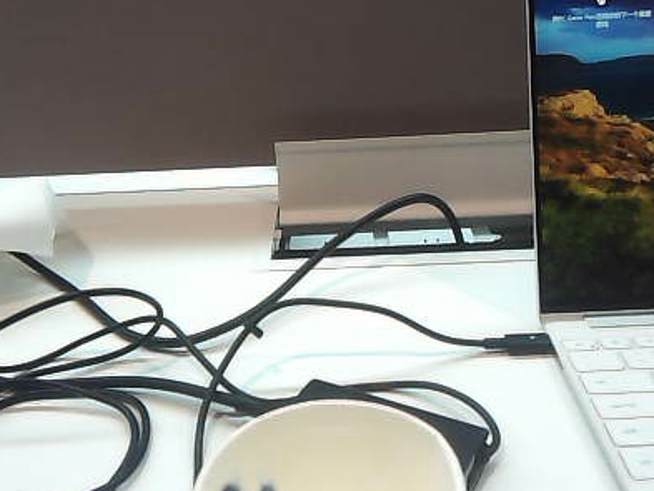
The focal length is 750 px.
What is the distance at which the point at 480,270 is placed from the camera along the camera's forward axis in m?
0.504

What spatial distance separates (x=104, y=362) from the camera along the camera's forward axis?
17.01 inches

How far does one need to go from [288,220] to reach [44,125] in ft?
0.720

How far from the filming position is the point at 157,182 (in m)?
0.669

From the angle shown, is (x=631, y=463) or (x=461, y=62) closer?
(x=631, y=463)

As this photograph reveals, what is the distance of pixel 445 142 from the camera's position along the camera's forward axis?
0.591 metres

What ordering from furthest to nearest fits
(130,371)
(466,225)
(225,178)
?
1. (225,178)
2. (466,225)
3. (130,371)

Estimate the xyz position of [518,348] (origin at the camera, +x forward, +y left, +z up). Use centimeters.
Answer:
(41.7, -10.5, -5.6)

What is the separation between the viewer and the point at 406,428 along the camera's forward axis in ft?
0.755

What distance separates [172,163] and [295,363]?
10.85 inches

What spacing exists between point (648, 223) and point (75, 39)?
1.436ft

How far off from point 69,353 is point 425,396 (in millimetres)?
207

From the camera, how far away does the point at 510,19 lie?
22.71 inches

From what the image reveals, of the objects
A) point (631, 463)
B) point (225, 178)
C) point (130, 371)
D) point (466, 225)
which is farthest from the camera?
point (225, 178)

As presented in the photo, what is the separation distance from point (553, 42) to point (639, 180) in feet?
0.305

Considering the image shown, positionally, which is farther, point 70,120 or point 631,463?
point 70,120

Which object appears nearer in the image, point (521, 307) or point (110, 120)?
point (521, 307)

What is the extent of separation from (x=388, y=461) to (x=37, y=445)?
216mm

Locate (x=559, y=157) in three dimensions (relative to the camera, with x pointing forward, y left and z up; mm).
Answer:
(430, -133, 50)

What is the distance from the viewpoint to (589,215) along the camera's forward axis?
43.3cm

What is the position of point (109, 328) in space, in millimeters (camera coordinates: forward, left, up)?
(445, 128, -49)

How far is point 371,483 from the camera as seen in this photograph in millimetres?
232

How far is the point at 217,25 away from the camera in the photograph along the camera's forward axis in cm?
58.2
